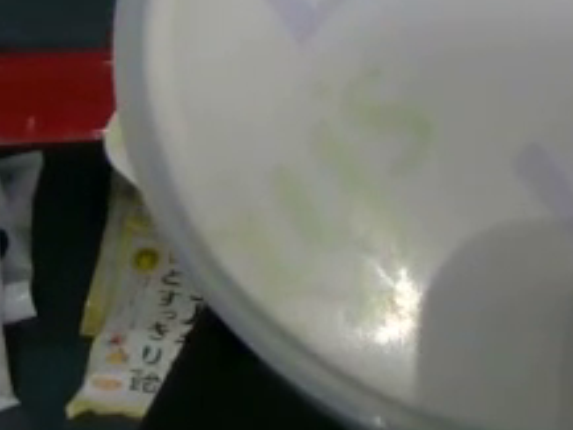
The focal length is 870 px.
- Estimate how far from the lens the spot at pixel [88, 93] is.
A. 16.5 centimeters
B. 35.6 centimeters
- B
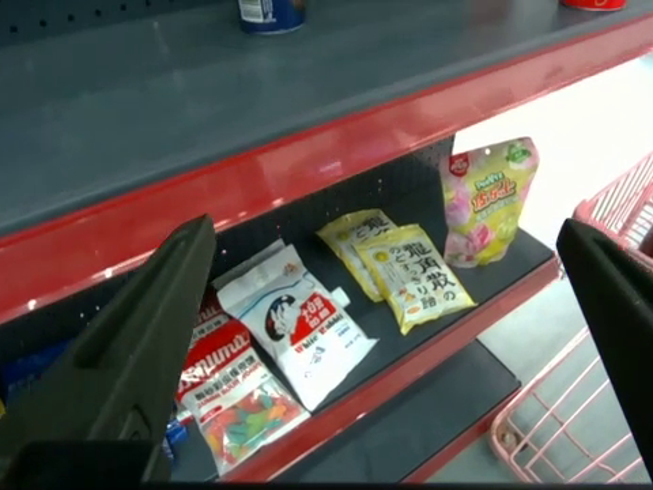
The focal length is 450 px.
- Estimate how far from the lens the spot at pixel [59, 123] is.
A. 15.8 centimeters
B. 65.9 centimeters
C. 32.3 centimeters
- C
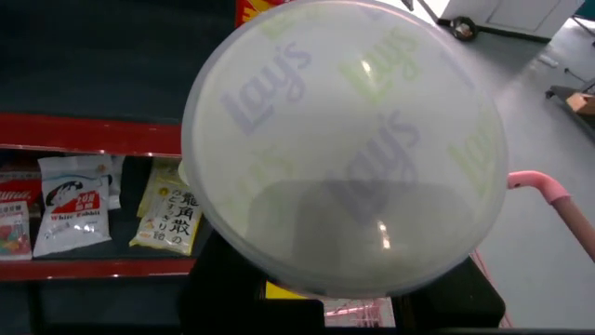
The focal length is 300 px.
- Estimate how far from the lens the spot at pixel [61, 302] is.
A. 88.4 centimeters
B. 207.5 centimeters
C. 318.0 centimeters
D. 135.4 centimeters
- A
